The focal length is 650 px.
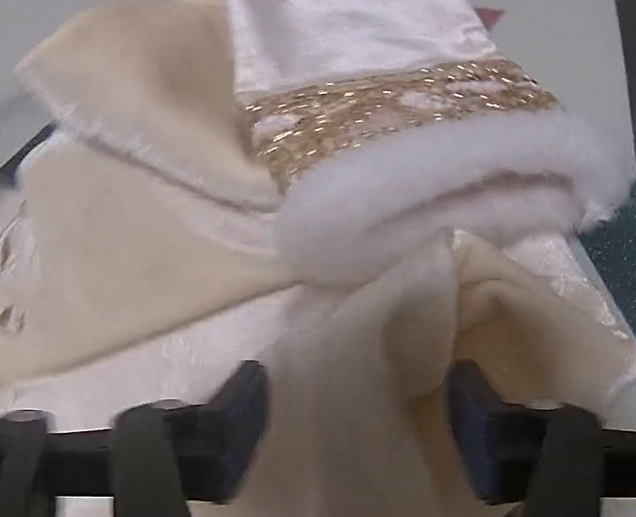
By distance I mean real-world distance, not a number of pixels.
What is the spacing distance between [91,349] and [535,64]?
0.222 m

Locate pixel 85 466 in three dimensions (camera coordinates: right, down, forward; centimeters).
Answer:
(-3.2, 2.9, 8.5)

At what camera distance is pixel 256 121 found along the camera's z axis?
216mm

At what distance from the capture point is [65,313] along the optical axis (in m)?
0.237

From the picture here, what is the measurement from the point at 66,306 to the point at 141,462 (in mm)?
173

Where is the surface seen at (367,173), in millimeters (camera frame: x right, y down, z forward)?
(14, -24, 188)

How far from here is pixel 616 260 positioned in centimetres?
21.3

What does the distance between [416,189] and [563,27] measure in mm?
161

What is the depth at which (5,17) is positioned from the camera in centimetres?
42.9

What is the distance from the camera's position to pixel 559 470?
0.250 feet

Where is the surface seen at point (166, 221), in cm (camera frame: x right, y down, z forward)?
(-5.3, -1.2, 22.7)

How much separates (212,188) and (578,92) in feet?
0.522

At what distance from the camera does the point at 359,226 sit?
0.190 meters

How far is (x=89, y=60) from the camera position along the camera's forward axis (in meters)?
0.204

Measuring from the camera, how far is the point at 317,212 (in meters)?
0.190

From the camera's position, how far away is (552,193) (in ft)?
0.647
